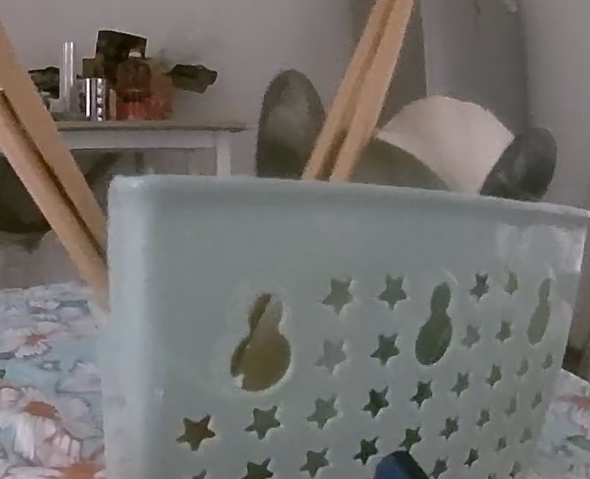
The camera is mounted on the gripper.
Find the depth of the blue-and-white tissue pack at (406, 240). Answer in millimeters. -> I can't tell, because I don't see any blue-and-white tissue pack.
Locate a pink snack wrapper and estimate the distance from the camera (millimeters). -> I don't see any pink snack wrapper in this image.
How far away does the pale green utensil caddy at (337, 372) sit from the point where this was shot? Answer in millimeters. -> 136 mm
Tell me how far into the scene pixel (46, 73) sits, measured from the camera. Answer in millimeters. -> 1973 mm
